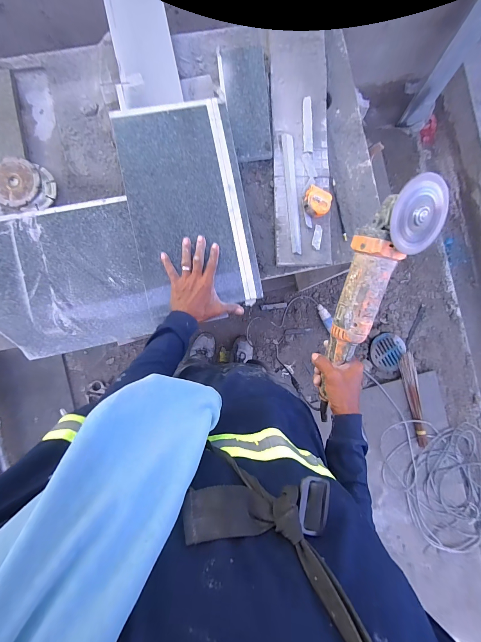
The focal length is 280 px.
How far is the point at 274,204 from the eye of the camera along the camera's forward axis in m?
0.65

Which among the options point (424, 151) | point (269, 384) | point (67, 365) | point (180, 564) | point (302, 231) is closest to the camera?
point (180, 564)

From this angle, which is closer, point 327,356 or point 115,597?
point 115,597

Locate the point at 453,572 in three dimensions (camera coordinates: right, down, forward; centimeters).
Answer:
(104.8, 123.9, 138.1)

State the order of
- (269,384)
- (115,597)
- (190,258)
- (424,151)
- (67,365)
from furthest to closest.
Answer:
1. (424,151)
2. (67,365)
3. (190,258)
4. (269,384)
5. (115,597)

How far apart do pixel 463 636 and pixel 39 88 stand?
2612mm

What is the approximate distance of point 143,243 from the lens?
1.922 feet

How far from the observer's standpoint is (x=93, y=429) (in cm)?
20.0

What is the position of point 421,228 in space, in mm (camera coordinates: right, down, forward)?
(259, -132, 400)

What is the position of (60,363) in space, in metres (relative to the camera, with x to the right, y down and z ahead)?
(-0.855, 0.202, 1.333)

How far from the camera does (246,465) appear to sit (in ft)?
0.84

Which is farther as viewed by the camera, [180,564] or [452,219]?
[452,219]

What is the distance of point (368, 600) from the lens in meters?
0.18

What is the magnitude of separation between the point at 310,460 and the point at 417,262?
1487mm

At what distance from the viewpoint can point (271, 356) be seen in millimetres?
1416

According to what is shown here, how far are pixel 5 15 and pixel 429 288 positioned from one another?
2000mm

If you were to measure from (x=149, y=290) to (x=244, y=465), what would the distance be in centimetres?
43.5

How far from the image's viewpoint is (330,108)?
0.66 metres

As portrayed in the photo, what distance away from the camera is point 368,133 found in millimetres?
1535

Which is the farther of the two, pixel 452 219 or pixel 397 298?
pixel 452 219

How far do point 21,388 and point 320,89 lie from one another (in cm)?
156.4

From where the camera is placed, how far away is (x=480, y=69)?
4.541 ft

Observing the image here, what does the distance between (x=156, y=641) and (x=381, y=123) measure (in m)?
2.01
